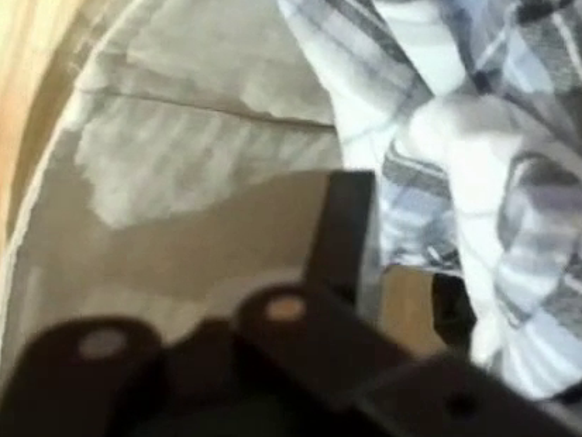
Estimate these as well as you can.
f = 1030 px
[request] Hey, which is nearer the camera, the point at [93, 3] or the point at [392, 348]?
[reply] point at [392, 348]
[request] depth check: the point at [162, 96] beyond the point at [254, 432]? Answer yes or no.
[reply] yes
[request] Which of the point at [547, 386] and the point at [85, 357] is at the greater distance from the camera?
[reply] point at [547, 386]
[request] Please estimate how far the point at [93, 3] lies from the point at [547, 386]. In millimetres, please. Roughly is fine.
[reply] 223
[request] Camera distance of the point at [405, 368] in millimetres? Roughly is fine.
[reply] 99
